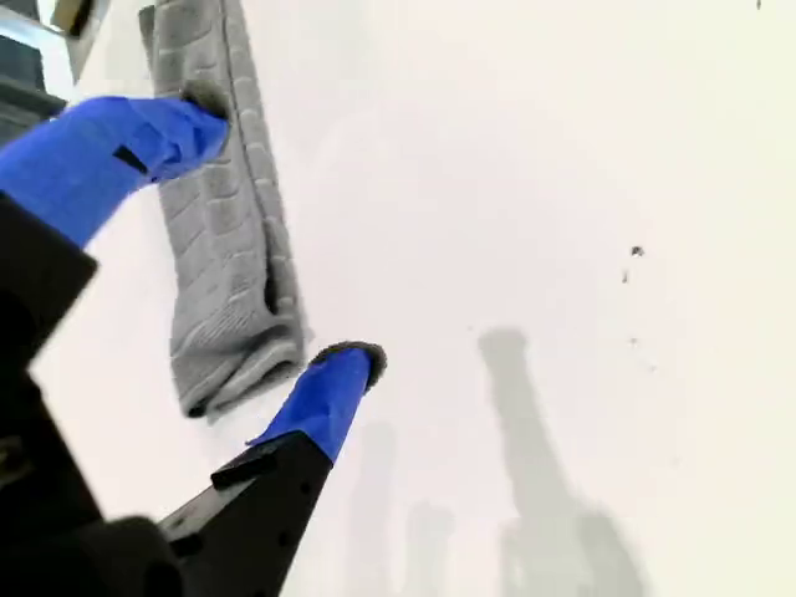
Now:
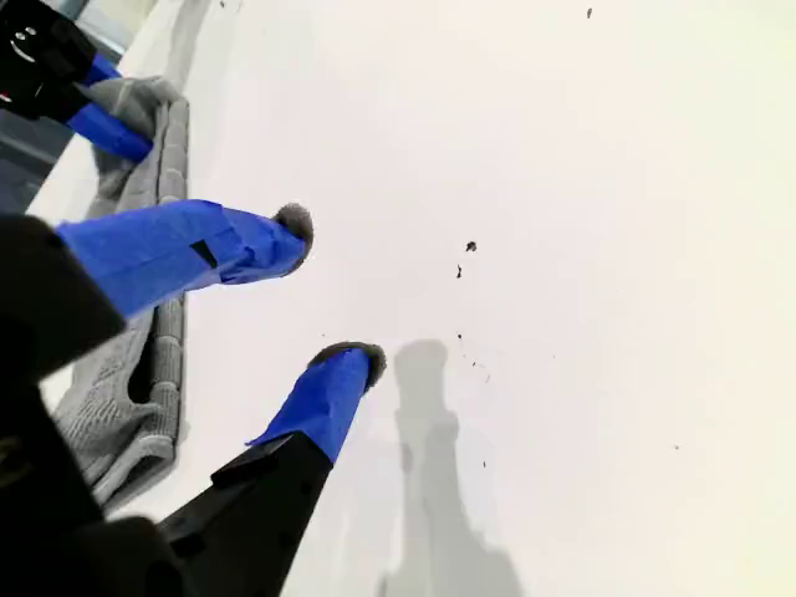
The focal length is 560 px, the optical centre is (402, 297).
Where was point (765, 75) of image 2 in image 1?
out of view
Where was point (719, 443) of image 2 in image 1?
out of view
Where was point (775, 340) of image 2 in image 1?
out of view
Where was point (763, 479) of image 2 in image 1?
out of view
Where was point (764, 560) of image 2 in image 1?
out of view
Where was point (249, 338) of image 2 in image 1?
[392, 330]
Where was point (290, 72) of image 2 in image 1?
[381, 48]
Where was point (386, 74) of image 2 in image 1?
[508, 63]
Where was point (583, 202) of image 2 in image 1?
[768, 228]
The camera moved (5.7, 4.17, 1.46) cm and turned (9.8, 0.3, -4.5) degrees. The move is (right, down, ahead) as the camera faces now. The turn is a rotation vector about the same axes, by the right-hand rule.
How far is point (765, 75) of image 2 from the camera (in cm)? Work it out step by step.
Same point in image 1: out of view, so can't triangulate
Depth: about 12.7 cm
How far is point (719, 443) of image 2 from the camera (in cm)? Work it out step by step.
Same point in image 1: out of view, so can't triangulate
Depth: about 10.9 cm
